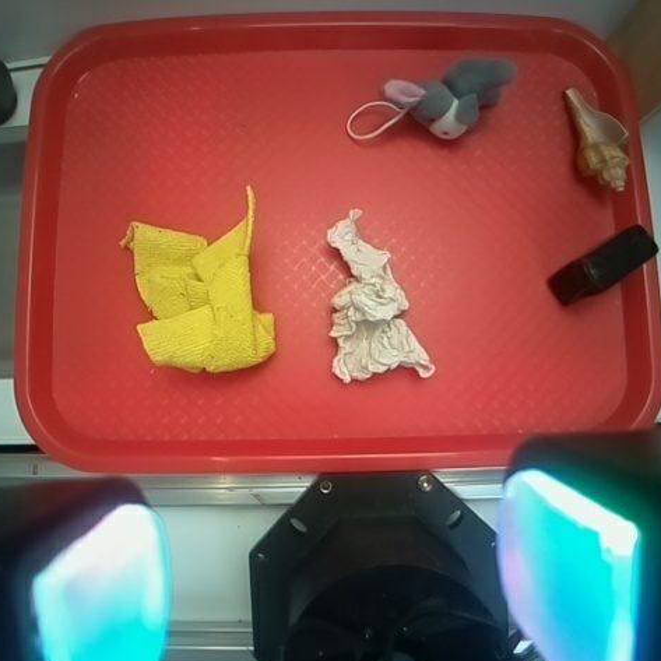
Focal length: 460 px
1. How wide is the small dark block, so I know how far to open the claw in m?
roughly 0.024 m
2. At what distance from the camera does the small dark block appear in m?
Its depth is about 0.260 m.
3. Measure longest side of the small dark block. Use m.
0.064 m.
